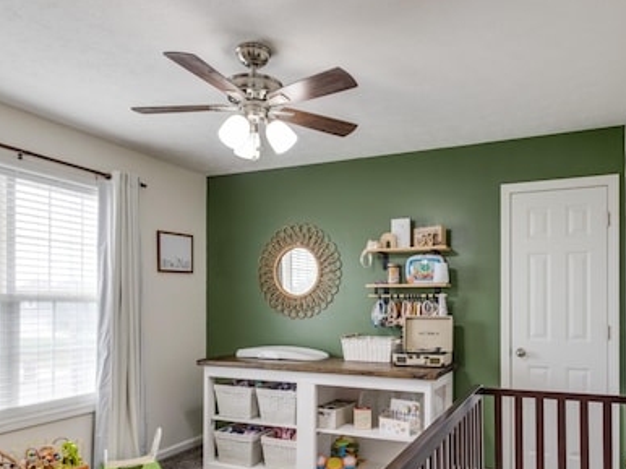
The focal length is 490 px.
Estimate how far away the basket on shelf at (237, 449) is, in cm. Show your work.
Opposite edges: (214, 447), (261, 447)
True size ≈ 34.5 cm
Apparent size = 261 − 214 = 47 px
Depth = focal length × true size / apparent size = 490 × 34.5 / 47 = 359.7 cm
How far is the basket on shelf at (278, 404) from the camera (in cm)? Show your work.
Opposite edges: (257, 406), (296, 406)
True size ≈ 28.2 cm
Apparent size = 296 − 257 = 39 px
Depth = focal length × true size / apparent size = 490 × 28.2 / 39 = 354.3 cm
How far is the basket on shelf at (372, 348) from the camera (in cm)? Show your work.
Opposite edges: (341, 345), (396, 348)
True size ≈ 39.8 cm
Apparent size = √((396 − 341)² + (348 − 345)²) = 55 px
Depth = focal length × true size / apparent size = 490 × 39.8 / 55 = 354.6 cm
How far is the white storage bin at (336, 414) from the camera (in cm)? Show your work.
Opposite edges: (317, 415), (353, 415)
True size ≈ 25.0 cm
Apparent size = 353 − 317 = 36 px
Depth = focal length × true size / apparent size = 490 × 25.0 / 36 = 340.3 cm
